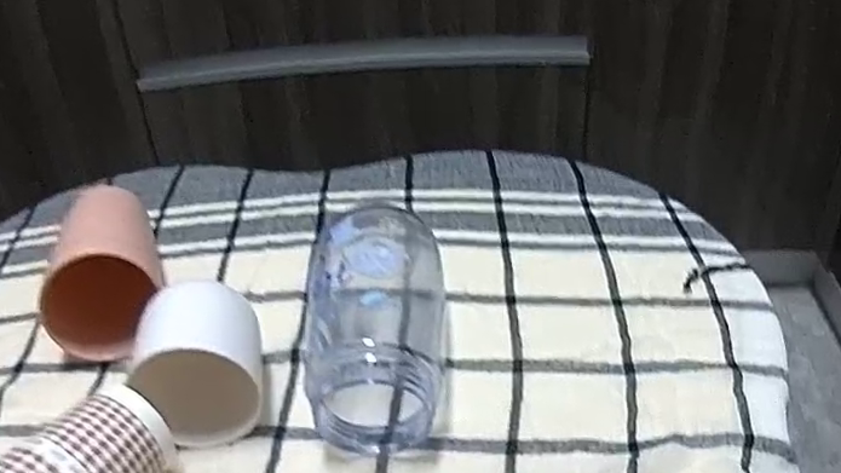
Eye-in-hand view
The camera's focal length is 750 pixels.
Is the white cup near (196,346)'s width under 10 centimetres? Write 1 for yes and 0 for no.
1
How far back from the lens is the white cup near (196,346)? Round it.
32 centimetres
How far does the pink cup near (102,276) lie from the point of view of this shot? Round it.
42 centimetres
